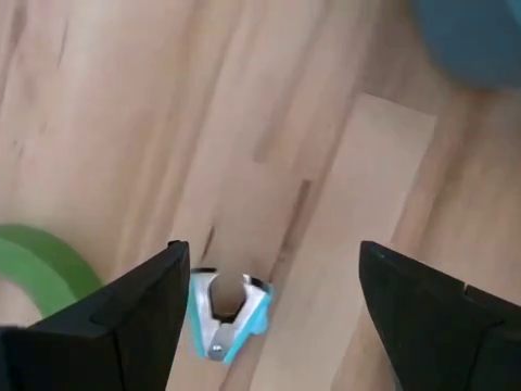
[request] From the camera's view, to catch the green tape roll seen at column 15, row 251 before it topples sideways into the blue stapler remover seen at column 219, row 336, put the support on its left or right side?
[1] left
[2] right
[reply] 2
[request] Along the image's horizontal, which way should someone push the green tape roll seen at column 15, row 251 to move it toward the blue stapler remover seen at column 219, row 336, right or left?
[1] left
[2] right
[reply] 2
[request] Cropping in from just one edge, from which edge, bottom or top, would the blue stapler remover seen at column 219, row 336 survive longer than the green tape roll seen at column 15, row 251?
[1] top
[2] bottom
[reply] 1
